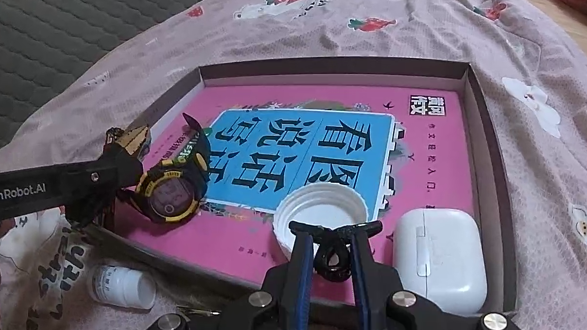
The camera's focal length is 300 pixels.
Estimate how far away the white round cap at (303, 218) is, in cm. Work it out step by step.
Real size ≈ 5.0 cm
Edges: (274, 233), (357, 193)
Size in the image = √((357 - 274)² + (233 - 193)²) = 92 px
Depth = focal length · real size / size in the image = 300 · 5.0 / 92 = 16.3 cm
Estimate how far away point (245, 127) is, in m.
0.26
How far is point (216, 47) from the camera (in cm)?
43.1
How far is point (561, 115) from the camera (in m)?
0.24
